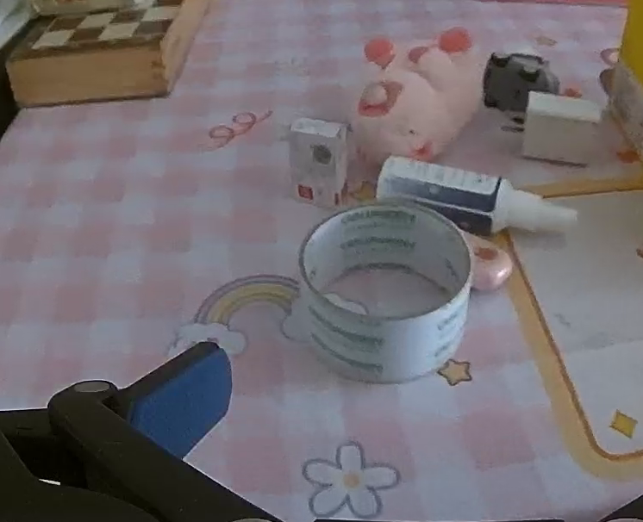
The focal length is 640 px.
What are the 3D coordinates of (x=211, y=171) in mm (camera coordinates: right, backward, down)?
(-77, -438, -60)

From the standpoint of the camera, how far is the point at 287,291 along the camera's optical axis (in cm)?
35.3

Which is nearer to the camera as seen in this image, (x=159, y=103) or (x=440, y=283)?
(x=440, y=283)

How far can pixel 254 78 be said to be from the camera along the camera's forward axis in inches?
21.01

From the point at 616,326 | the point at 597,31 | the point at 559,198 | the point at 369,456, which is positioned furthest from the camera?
the point at 597,31

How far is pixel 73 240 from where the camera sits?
0.391 meters

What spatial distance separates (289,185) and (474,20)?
0.329 metres

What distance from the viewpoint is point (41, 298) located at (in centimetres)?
35.5

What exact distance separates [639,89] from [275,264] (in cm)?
28.9

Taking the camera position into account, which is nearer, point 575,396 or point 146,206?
point 575,396

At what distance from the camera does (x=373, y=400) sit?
11.76 inches

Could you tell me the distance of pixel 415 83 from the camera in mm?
388

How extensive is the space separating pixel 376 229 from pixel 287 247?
0.197ft

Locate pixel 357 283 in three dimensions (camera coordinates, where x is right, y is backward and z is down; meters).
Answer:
(0.019, -0.355, 0.013)

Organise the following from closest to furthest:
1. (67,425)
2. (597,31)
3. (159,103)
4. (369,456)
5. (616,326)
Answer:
(67,425) → (369,456) → (616,326) → (159,103) → (597,31)

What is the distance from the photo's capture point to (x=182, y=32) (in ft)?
1.817

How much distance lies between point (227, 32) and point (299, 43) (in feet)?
0.266

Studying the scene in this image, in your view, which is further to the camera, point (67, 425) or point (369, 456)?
point (369, 456)

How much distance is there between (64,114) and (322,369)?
0.338m

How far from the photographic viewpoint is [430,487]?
0.864ft

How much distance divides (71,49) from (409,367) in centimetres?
38.9

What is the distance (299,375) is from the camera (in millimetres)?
312

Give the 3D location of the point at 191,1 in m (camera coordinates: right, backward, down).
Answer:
(-0.134, -0.585, -0.247)
